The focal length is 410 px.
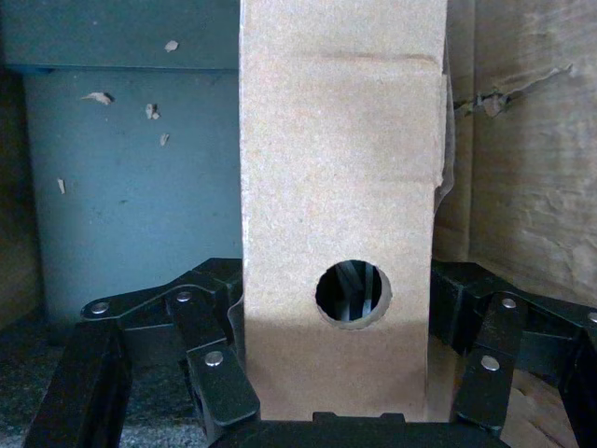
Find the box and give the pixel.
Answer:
[340,187]

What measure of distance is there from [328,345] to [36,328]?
0.863 ft

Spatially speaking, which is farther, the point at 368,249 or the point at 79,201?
the point at 79,201

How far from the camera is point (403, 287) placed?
0.119 meters

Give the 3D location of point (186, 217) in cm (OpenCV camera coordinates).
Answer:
(-7.2, -0.4, 26.5)

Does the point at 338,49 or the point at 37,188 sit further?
the point at 37,188

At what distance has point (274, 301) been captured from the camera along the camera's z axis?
0.387ft

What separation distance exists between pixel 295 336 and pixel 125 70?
19.9 centimetres

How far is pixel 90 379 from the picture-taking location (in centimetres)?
8.3

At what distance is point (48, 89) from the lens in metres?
0.244

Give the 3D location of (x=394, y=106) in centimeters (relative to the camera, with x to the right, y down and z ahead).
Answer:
(2.7, -3.3, 11.3)

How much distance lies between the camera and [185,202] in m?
0.262

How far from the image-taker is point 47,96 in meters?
0.245

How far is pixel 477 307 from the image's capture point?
11.2 centimetres

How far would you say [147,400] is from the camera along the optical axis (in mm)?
199

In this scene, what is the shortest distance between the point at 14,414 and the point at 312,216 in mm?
187

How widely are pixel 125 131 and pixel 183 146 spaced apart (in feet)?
0.115
